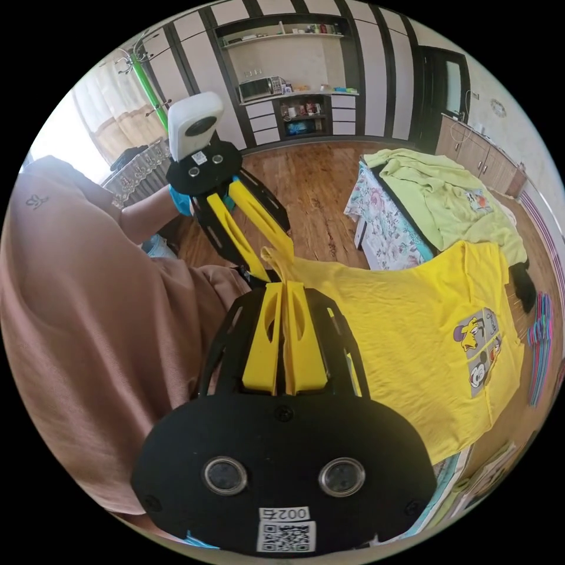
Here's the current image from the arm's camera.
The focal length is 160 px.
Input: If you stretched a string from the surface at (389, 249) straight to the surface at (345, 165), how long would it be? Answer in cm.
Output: 198.1 cm
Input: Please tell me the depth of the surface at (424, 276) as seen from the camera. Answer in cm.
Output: 38.9 cm
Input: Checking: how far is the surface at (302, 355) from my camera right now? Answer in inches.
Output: 2.7 in
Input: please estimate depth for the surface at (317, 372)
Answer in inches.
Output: 2.5 in
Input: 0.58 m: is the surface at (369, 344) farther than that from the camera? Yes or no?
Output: No
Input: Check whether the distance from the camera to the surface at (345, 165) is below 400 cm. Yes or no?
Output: Yes
